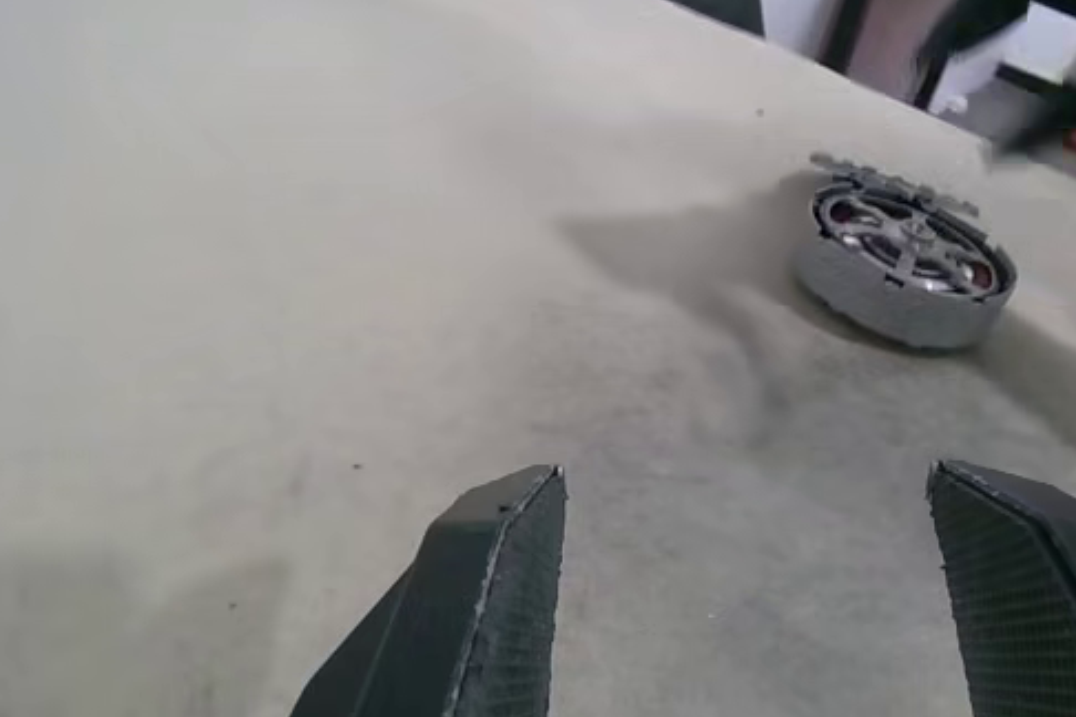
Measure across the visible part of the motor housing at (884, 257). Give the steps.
Actual span ~ 7.4 cm
Endpoints: (818, 234), (1009, 300)
Span in pixels = sqrt((1009 - 818)**2 + (300 - 234)**2) = 202 px
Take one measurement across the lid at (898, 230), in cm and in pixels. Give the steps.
Actual span ~ 8.0 cm
Endpoints: (814, 202), (1009, 267)
Span in pixels = sqrt((1009 - 814)**2 + (267 - 202)**2) = 206 px
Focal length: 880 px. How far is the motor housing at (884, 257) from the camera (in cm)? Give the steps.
Distance from the camera = focal length * actual span / span in pixels = 880 * 7.4 / 202 = 32.2 cm
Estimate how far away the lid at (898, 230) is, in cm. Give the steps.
Distance from the camera = focal length * actual span / span in pixels = 880 * 8.0 / 206 = 34.2 cm
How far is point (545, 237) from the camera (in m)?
0.332
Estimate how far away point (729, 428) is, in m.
0.266
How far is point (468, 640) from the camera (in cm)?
6.7
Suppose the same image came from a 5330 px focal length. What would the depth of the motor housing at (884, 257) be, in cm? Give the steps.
Distance from the camera = focal length * actual span / span in pixels = 5330 * 7.4 / 202 = 195.3 cm
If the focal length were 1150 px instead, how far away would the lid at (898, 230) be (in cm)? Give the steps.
Distance from the camera = focal length * actual span / span in pixels = 1150 * 8.0 / 206 = 44.7 cm
